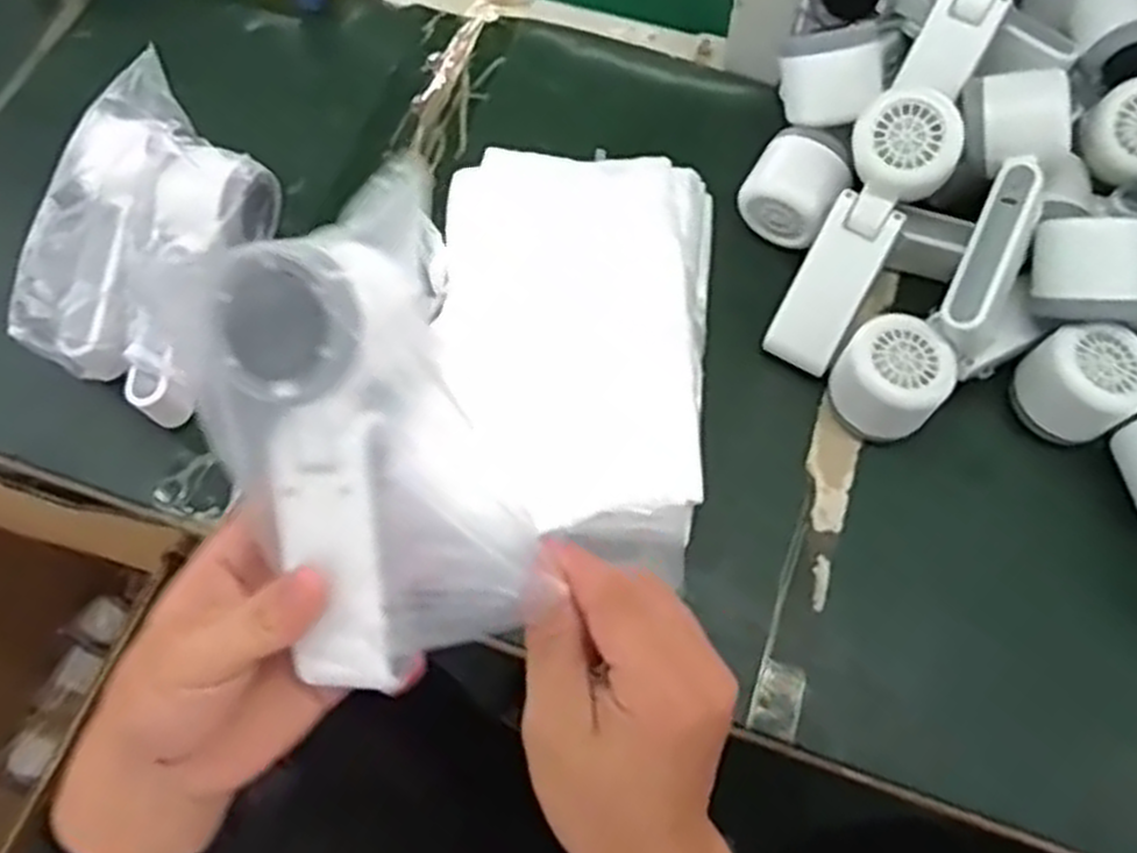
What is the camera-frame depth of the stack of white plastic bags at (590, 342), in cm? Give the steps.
Opposite edges: (637, 156), (623, 563)
Actual size parallel to the image plane ≈ 23.5 cm
Size in the image = √((637 - 623)² + (563 - 156)²) = 407 px
Focal length ≈ 920 px
Distance = focal length × actual size / size in the image = 920 × 23.5 / 407 = 53.1 cm
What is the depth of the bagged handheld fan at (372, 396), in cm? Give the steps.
Opposite edges: (248, 244), (403, 688)
Actual size parallel to the image plane ≈ 17.0 cm
Size in the image = √((403 - 248)² + (688 - 244)²) = 470 px
Distance = focal length × actual size / size in the image = 920 × 17.0 / 470 = 33.3 cm
